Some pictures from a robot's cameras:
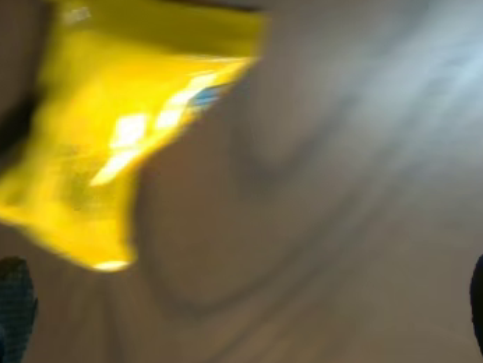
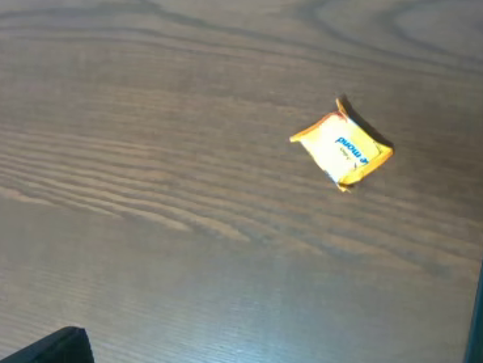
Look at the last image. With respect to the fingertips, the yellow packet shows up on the right side of the frame.
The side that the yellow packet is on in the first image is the left.
